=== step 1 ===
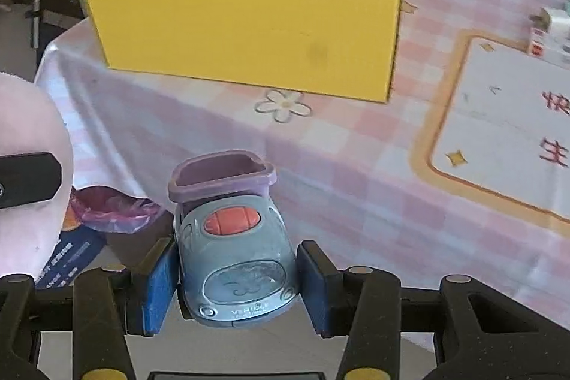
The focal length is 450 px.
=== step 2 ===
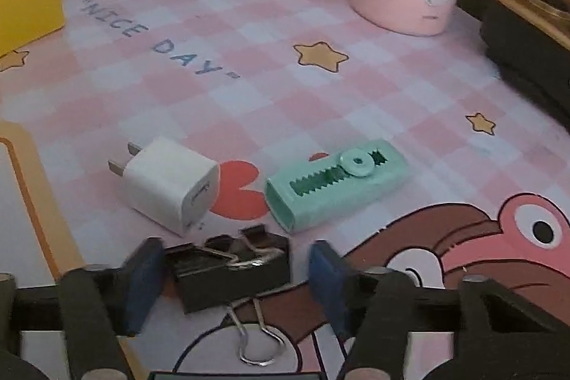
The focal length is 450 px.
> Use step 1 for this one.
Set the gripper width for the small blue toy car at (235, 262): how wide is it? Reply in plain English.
The small blue toy car at (235, 262) has a width of 3.1 cm.
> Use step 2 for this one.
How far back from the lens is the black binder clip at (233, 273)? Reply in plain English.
The black binder clip at (233, 273) lies at roughly 14.3 cm from the camera.
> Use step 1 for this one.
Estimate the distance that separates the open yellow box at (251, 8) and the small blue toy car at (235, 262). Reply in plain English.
The distance from the open yellow box at (251, 8) to the small blue toy car at (235, 262) is 21.1 cm.
